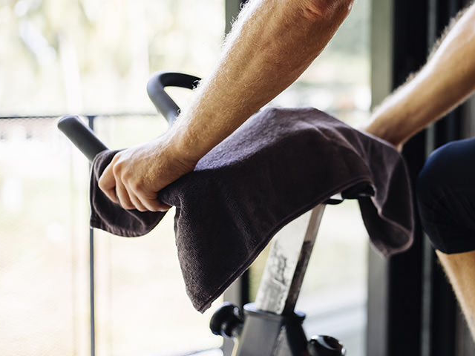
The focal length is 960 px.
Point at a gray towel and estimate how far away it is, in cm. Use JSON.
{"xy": [268, 193], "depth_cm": 145.1}
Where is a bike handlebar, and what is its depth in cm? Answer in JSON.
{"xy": [153, 93], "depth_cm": 160.6}
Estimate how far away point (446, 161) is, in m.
1.710
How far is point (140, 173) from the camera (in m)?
1.446
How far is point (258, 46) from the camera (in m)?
1.393
